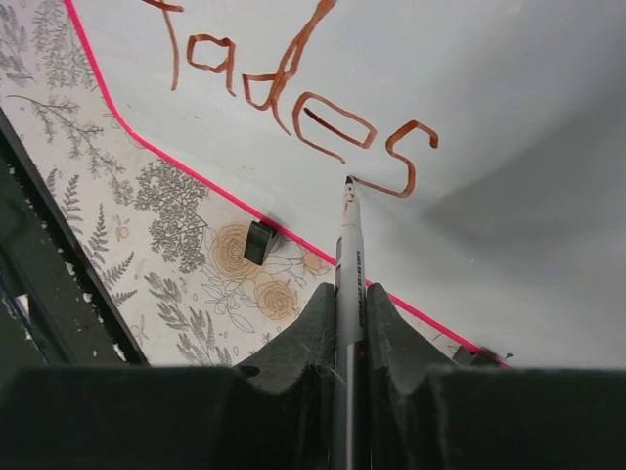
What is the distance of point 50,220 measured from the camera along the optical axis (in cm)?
34.0

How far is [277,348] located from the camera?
89 mm

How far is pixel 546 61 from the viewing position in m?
0.11

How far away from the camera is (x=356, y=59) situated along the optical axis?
0.477 ft

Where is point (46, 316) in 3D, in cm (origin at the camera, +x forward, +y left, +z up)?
(34.8, 20.7, -6.4)

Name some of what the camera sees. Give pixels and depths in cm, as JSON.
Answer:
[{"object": "grey marker", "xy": [349, 255], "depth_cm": 14.5}]

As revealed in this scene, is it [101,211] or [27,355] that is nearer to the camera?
[101,211]

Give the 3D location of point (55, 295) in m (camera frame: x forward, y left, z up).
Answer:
(0.344, 0.198, -0.047)

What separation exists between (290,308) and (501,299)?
0.469ft

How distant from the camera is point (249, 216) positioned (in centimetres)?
29.1

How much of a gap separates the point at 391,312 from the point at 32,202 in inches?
13.14

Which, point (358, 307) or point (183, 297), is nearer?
point (358, 307)

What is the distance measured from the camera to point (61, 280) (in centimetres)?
34.2

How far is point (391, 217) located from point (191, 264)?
169 millimetres

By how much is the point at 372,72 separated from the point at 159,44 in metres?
0.11

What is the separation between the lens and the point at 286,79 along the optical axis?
17.2 cm

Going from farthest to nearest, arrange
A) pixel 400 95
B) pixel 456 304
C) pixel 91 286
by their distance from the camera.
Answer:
pixel 91 286 > pixel 456 304 > pixel 400 95

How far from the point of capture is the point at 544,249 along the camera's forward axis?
160 millimetres
